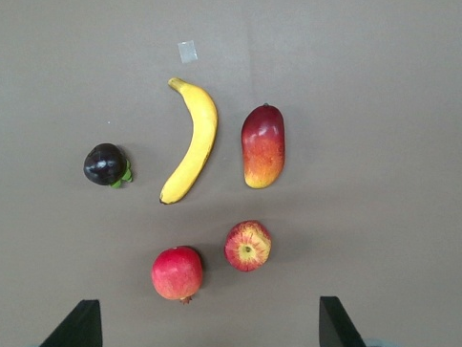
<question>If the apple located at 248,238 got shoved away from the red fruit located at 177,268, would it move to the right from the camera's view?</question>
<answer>yes</answer>
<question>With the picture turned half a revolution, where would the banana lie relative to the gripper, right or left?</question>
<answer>right</answer>
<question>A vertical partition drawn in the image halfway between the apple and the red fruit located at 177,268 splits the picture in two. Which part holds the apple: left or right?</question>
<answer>right</answer>
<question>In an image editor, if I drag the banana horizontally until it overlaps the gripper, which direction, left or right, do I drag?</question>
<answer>right</answer>
